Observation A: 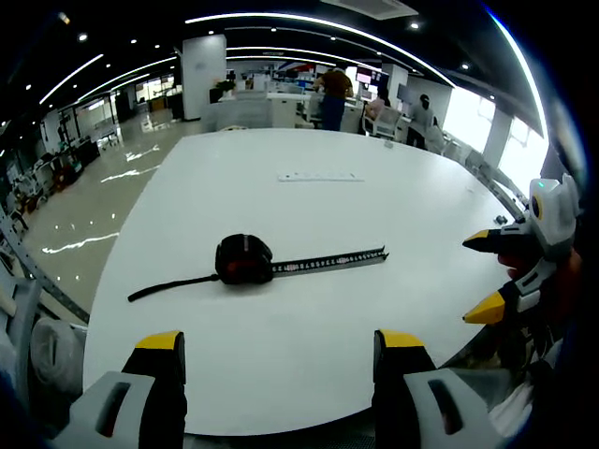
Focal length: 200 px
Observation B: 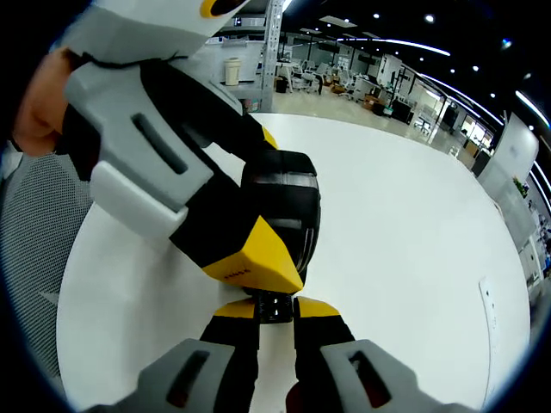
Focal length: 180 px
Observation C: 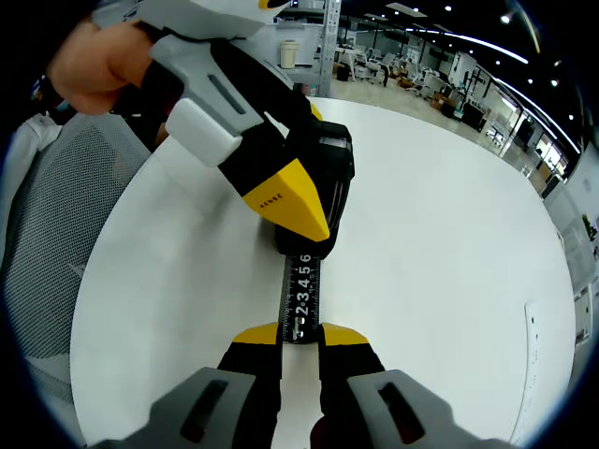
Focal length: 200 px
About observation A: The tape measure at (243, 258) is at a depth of 0.27 m.
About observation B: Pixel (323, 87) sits 4.14 m from the camera.
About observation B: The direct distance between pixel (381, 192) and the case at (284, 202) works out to 0.20 m.
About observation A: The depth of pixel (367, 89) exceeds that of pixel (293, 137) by 1.85 m.
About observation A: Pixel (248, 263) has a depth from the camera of 0.28 m.
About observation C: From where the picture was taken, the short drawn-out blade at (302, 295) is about 0.12 m away.
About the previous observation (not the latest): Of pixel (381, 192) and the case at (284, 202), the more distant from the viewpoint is pixel (381, 192).
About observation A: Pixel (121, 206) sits 1.74 m from the camera.
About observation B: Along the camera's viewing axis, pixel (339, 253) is 0.16 m out.
